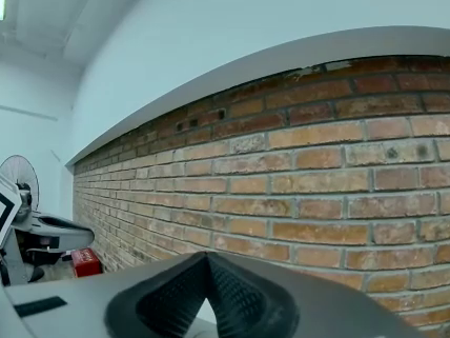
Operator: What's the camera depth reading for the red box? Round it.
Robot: 92 cm
